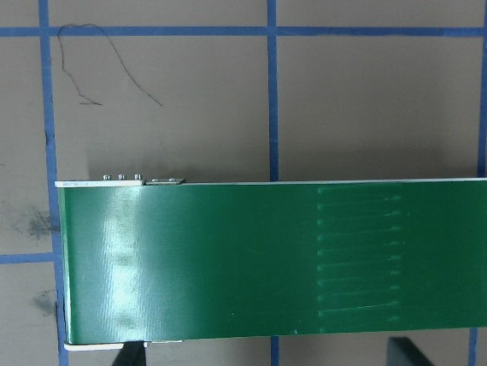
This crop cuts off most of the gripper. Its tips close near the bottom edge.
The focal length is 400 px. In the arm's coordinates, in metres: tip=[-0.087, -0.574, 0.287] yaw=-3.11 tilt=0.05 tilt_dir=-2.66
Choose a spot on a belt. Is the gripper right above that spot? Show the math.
Belt: pixel (255, 256)
Spot straight below the gripper: (234, 248)
Offset right in the picture ≈ 0.021 m
Offset up in the picture ≈ -0.009 m
Picture right, in the arm's axes = (cos(yaw), sin(yaw)) = (cos(-3.11), sin(-3.11)) = (-1.000, -0.032)
Picture up, in the arm's axes = (-sin(yaw), cos(yaw)) = (0.032, -1.000)
Move = offset right × picture right + offset up × picture up = 0.021 × (-1.000, -0.032) + (-0.009) × (0.032, -1.000) = (-0.021, 0.008) m
Target = tip + move = (-0.087, -0.574) + (-0.021, 0.008) = (-0.108, -0.566) m
Length of the move = √((-0.021)² + 0.008²) = 0.022 m
Lined up (within 0.02 m)? 0.022 ≥ 0.02, so no
